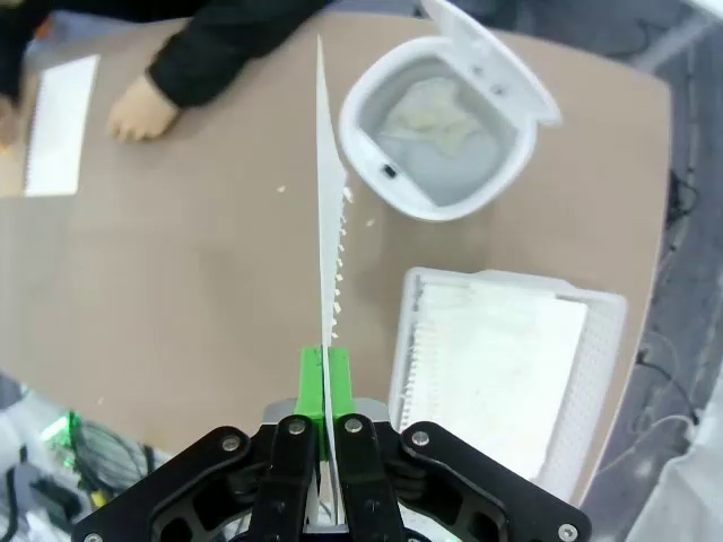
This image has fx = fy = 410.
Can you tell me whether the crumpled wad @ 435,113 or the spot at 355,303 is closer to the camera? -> crumpled wad @ 435,113
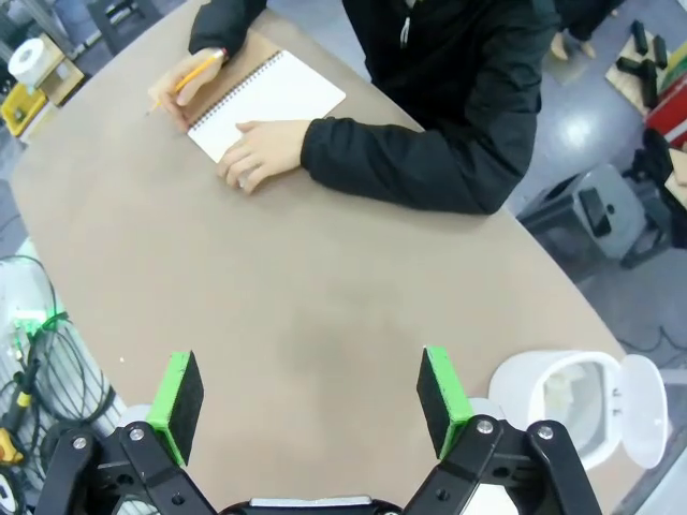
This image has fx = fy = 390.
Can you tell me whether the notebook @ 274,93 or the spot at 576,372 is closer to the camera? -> spot at 576,372
